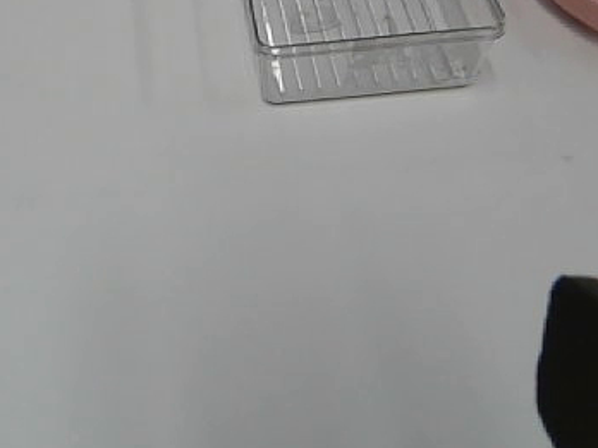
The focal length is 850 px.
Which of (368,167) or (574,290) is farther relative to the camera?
(368,167)

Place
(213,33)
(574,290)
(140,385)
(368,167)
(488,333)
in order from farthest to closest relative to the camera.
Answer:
(213,33)
(368,167)
(488,333)
(140,385)
(574,290)

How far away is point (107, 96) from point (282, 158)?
0.354ft

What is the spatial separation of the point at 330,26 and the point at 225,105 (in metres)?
0.09

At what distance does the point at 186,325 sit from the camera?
396 millimetres

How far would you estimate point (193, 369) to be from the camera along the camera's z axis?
1.260ft

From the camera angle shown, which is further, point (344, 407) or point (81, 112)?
point (81, 112)

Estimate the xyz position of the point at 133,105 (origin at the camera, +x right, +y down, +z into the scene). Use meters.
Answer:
(-0.093, -0.066, 0.468)

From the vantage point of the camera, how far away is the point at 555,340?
0.409 ft

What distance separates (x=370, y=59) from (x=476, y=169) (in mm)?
80

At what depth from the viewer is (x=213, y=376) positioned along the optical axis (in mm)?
383

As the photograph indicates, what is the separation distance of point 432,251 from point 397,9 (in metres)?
0.17

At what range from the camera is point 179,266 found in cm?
41.2

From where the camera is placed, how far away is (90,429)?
1.200 feet

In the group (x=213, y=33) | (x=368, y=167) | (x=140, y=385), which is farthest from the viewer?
(x=213, y=33)

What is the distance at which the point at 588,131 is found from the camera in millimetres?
479

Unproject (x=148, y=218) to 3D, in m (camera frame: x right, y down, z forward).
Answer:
(-0.076, -0.002, 0.427)

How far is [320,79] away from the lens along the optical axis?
18.52 inches

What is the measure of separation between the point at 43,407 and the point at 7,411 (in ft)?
0.05

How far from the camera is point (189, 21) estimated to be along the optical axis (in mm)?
510

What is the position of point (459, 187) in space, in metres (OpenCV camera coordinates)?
(0.082, -0.019, 0.451)

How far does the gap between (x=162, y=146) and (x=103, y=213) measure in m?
0.05

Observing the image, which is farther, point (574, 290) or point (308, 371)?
point (308, 371)
